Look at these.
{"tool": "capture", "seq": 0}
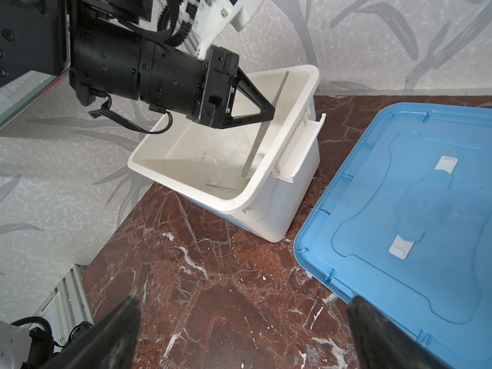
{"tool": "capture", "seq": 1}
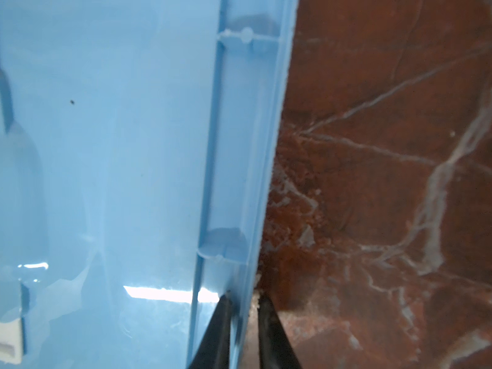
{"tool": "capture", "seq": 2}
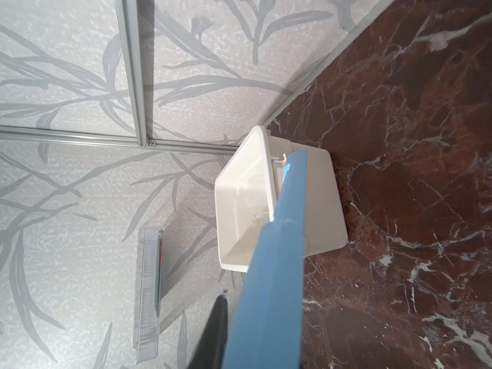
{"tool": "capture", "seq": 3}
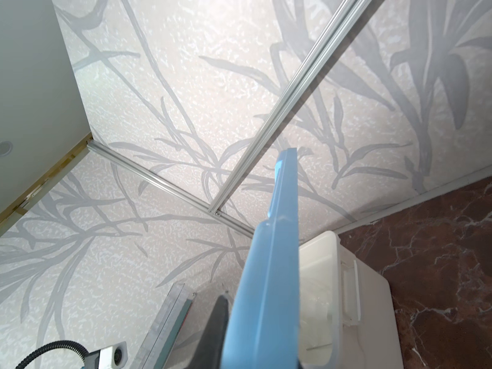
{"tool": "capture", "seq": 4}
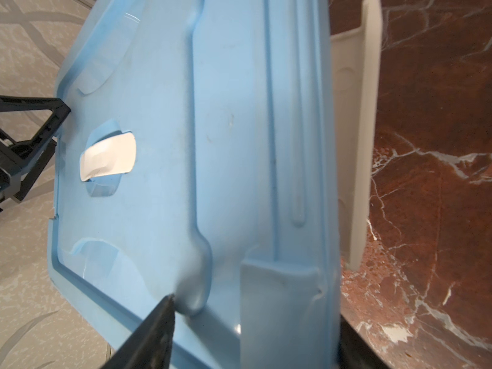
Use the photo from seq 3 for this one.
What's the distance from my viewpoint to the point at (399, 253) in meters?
0.474

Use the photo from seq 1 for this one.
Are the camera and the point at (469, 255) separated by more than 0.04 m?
yes

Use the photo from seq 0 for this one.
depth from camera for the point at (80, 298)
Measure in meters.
0.527

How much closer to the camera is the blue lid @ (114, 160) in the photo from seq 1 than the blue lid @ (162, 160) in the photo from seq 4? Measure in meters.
0.024

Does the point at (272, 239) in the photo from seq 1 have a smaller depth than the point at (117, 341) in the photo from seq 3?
yes

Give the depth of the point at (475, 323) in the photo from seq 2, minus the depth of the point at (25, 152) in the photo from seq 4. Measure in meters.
0.074

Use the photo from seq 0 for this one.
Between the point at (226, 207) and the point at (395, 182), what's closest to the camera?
point at (226, 207)

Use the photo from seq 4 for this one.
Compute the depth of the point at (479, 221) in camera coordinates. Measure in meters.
0.163

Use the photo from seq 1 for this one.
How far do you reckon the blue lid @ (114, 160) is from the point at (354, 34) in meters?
0.101

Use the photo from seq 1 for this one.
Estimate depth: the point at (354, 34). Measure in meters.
0.073

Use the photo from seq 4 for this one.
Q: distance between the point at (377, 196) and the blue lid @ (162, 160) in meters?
0.197

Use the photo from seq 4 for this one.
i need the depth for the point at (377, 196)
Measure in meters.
0.205

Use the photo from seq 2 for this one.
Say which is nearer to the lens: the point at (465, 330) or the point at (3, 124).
point at (465, 330)

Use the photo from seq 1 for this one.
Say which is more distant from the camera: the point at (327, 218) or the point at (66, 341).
point at (66, 341)

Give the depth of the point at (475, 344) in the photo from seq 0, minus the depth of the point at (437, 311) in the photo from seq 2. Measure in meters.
-0.061

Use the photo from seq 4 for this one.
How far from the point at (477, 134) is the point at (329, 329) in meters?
0.201

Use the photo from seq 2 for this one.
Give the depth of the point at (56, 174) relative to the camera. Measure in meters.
0.676

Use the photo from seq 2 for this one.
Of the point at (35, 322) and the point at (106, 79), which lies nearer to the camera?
point at (106, 79)

